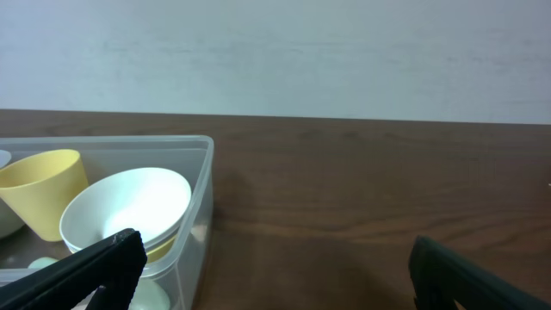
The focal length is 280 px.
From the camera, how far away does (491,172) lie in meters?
0.43

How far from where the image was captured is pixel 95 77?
601mm

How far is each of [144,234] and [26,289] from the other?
0.25m

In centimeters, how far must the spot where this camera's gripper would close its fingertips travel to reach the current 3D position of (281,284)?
19.6

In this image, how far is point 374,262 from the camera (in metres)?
0.29

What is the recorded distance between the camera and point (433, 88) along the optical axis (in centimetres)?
56.0

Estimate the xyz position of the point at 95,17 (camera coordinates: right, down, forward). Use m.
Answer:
(-0.345, -0.265, 0.539)

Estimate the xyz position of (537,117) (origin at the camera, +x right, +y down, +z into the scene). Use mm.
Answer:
(549, -75, 575)

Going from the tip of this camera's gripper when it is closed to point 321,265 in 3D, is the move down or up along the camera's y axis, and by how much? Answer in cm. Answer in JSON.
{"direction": "down", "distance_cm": 8.0}

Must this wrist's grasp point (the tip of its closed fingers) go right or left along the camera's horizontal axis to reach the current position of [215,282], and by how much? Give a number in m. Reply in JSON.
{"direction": "left", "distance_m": 0.056}

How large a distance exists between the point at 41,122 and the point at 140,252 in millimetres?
687

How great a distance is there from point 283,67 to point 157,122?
0.29 m

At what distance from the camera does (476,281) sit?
2.57 inches

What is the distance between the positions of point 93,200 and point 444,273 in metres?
0.31

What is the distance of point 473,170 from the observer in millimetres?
431

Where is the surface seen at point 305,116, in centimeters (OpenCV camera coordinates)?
(7.0, -8.1, 61.1)

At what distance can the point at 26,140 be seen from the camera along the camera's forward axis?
32.5cm

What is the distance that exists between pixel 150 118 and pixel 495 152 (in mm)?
674

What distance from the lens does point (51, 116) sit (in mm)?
627

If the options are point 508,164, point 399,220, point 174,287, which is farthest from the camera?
point 508,164

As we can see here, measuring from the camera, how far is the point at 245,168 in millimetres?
442

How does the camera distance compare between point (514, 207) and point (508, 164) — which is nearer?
point (514, 207)

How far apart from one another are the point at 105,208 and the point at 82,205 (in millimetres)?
21

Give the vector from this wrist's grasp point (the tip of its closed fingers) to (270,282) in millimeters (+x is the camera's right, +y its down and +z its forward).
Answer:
(-2, 90, 176)

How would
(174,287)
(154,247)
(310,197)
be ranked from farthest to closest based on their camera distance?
(310,197) > (154,247) > (174,287)

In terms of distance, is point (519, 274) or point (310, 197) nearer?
point (519, 274)

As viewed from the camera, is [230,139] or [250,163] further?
[230,139]
